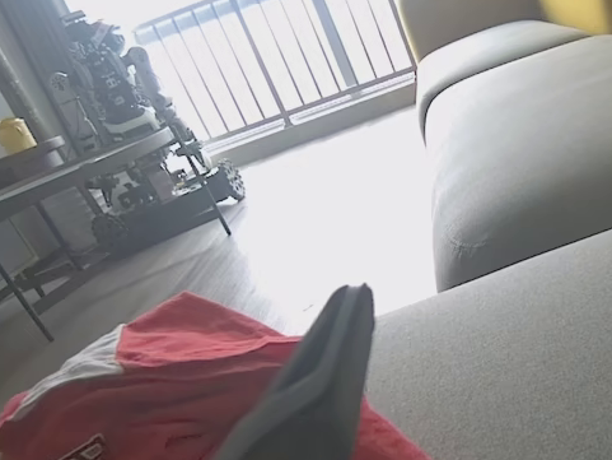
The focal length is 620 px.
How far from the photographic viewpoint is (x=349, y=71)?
159.97 inches

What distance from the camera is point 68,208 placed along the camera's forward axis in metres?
3.308

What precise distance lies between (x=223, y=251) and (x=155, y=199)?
2.754 ft

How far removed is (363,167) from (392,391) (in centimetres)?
247.4

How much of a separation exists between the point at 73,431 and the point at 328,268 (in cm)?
160.2

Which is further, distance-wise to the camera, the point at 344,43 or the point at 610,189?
the point at 344,43

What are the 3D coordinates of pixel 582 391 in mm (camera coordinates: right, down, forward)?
(143, 87, 305)

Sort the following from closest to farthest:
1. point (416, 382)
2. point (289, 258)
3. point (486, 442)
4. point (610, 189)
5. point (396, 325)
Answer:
1. point (486, 442)
2. point (416, 382)
3. point (396, 325)
4. point (610, 189)
5. point (289, 258)

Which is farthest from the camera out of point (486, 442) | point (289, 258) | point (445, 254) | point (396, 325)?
point (289, 258)

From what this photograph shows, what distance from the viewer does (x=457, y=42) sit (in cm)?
251.8

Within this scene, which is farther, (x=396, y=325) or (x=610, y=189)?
(x=610, y=189)

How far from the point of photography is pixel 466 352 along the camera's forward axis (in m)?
0.402

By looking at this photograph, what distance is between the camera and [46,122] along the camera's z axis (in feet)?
12.188

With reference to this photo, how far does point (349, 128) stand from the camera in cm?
393.2

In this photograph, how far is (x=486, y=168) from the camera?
0.812 metres

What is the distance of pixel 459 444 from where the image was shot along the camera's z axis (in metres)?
0.321

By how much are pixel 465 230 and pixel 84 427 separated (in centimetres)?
52.5

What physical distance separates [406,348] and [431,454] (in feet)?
0.429

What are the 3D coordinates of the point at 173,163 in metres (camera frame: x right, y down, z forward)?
(-0.629, -0.330, 3.438)

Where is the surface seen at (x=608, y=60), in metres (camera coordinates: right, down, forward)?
(0.562, -0.328, 1.087)

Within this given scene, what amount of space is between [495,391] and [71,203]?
10.575 feet

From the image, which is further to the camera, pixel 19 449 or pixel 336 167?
pixel 336 167

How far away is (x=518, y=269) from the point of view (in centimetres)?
49.3
